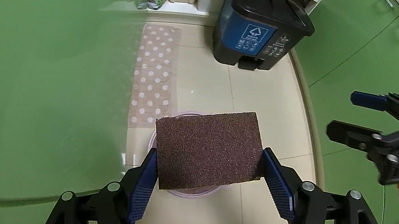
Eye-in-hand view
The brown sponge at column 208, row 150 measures 4.7 centimeters across.
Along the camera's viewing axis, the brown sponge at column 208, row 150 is 10.9 centimeters out.
